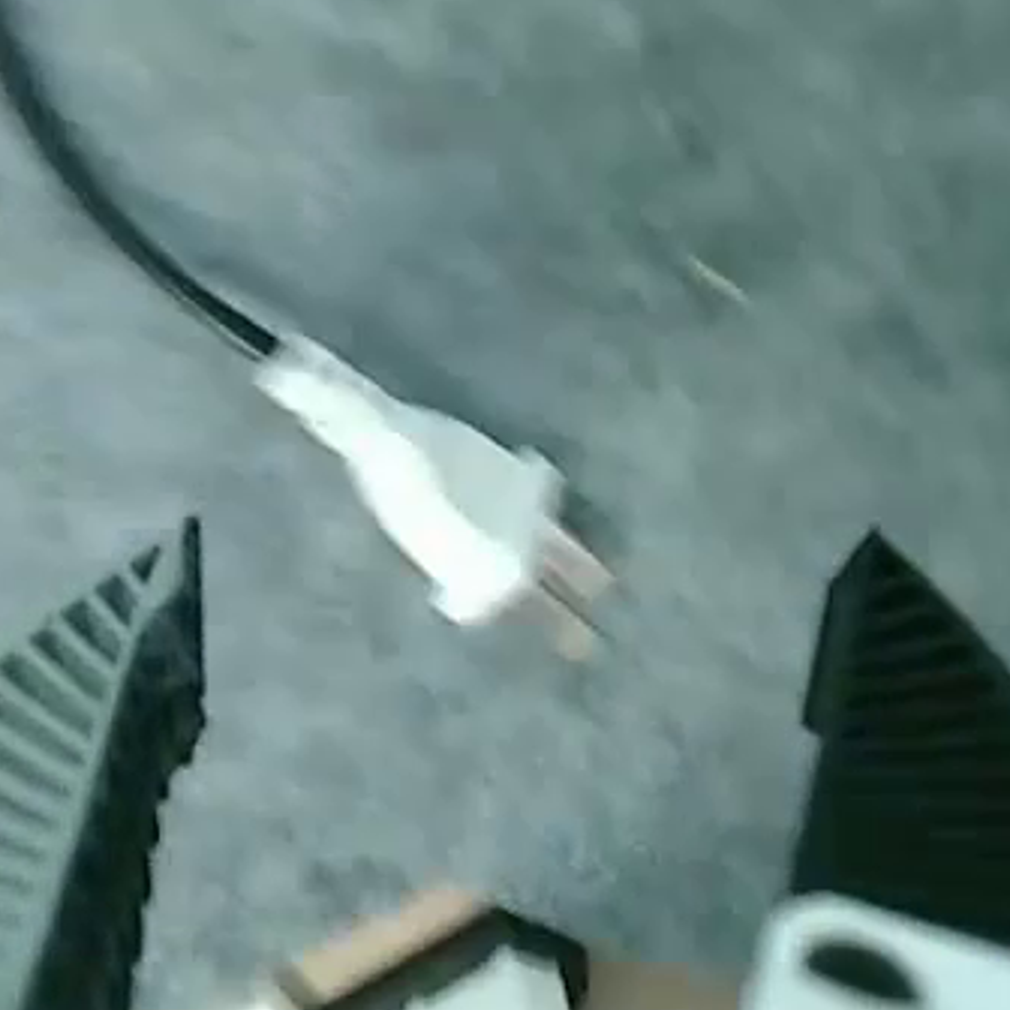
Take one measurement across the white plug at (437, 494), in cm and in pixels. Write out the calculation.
Real size ≈ 1.8 cm
Edge pixels: (390, 533), (500, 445)
Apparent size = sqrt((500 - 390)^2 + (533 - 445)^2) = 141 px
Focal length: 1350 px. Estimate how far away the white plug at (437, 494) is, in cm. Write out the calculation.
Depth = focal length * real size / apparent size = 1350 * 1.8 / 141 = 17.2 cm
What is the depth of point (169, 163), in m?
0.170
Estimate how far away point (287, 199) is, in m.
0.171
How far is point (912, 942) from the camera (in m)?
0.074
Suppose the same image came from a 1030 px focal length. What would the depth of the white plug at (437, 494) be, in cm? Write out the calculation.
Depth = focal length * real size / apparent size = 1030 * 1.8 / 141 = 13.1 cm
